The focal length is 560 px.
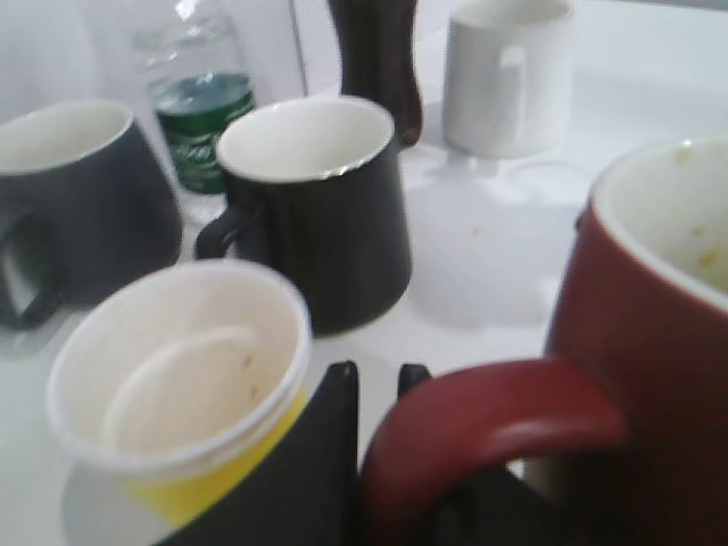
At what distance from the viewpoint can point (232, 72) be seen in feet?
0.939

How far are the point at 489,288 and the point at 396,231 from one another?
6.1 cm

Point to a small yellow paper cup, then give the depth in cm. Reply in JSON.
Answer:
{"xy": [181, 386], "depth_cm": 18.0}

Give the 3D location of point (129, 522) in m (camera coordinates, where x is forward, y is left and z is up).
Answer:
(0.204, 0.085, -0.097)

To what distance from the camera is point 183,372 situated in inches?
7.21

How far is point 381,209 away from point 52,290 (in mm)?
167

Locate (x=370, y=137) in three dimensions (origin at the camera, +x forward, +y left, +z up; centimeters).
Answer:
(24.6, -0.3, 5.2)

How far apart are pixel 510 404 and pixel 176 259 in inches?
10.67

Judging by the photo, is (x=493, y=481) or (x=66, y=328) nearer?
(x=493, y=481)

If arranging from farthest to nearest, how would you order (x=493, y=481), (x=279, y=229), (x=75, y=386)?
(x=279, y=229), (x=75, y=386), (x=493, y=481)

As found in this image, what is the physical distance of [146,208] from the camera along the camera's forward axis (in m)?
0.282

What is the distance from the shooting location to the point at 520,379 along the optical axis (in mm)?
74

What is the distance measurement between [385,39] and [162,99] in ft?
0.421

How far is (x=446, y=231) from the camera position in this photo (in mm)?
314

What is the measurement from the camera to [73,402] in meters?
0.148

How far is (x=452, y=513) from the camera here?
0.067m

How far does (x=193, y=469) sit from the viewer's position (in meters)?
0.135

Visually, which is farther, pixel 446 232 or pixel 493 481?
pixel 446 232
